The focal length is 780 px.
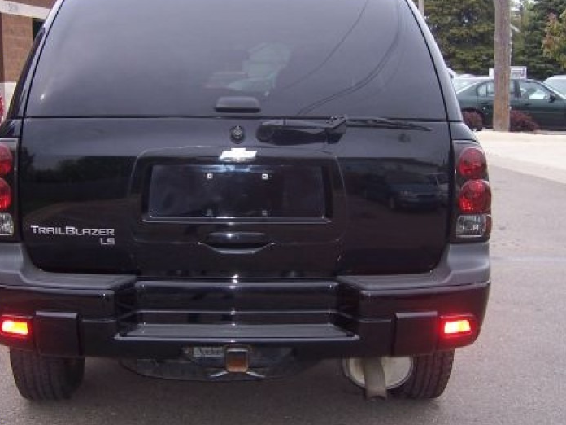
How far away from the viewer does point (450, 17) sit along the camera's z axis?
55.8 metres

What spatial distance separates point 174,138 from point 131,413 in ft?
4.91

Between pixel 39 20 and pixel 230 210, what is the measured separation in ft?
62.2

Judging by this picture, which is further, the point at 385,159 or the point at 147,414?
the point at 147,414

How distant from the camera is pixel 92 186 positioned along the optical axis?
3.01 m

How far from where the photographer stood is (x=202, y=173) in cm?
301

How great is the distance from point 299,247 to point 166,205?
540mm

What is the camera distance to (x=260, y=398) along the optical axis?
13.0 ft

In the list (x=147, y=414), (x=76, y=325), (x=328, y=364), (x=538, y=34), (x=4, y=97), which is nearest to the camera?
(x=76, y=325)

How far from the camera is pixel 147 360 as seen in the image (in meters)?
3.13

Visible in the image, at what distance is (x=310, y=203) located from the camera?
3.05 metres

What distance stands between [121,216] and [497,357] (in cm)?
263

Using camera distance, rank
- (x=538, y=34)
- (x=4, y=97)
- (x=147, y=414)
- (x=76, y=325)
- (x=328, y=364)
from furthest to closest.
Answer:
(x=538, y=34) → (x=4, y=97) → (x=328, y=364) → (x=147, y=414) → (x=76, y=325)

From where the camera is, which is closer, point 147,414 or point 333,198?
point 333,198

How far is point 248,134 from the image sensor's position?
119 inches

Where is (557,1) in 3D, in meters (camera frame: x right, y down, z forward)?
(18.30, -14.10, 53.24)

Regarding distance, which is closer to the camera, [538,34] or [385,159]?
[385,159]

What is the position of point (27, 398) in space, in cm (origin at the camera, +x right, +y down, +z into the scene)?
(-125, 91, 378)

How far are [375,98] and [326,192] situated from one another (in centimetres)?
43

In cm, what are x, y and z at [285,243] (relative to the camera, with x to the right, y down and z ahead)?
(1, 12, 302)

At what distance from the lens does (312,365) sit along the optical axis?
124 inches

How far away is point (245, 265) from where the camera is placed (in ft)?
9.90

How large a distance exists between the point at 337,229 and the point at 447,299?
1.66 ft
